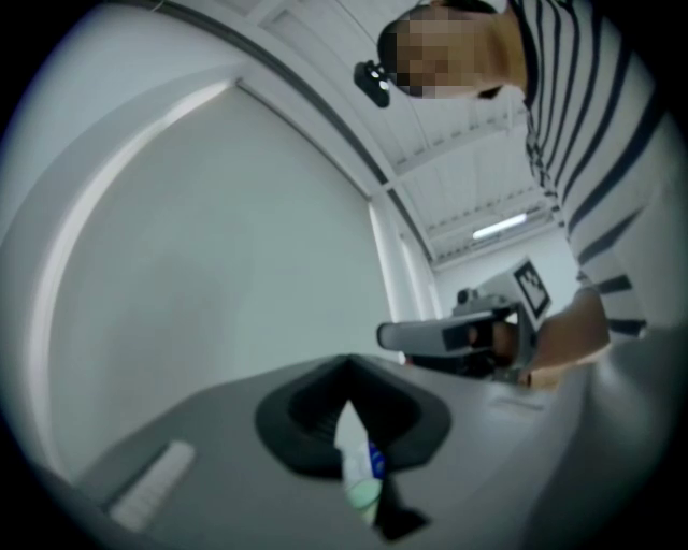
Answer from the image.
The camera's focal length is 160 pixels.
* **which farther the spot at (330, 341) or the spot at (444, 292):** spot at (444, 292)
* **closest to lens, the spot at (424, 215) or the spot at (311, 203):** spot at (311, 203)
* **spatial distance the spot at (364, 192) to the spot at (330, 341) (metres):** 1.5
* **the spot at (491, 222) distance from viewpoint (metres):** 2.6
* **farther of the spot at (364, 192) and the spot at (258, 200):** spot at (364, 192)
